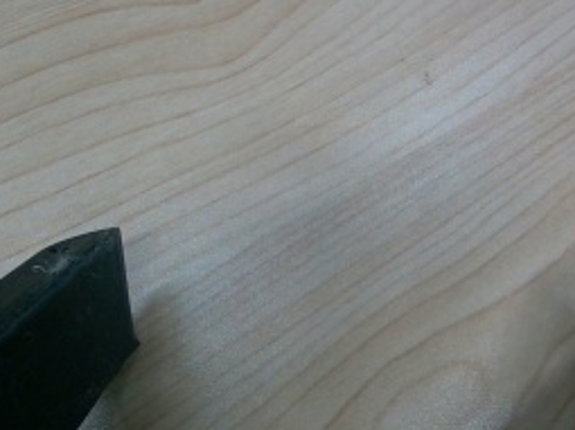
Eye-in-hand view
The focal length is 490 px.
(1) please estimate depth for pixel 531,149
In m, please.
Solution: Estimated at 0.113 meters.
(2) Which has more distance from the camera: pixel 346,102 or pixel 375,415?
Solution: pixel 346,102
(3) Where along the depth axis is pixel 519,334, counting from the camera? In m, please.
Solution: That's 0.094 meters.
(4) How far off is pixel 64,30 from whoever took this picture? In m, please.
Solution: The camera is 0.135 meters from pixel 64,30.
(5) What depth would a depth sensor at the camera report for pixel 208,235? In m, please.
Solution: It's roughly 0.106 meters from the lens.
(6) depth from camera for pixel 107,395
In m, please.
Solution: I'd estimate 0.092 meters.
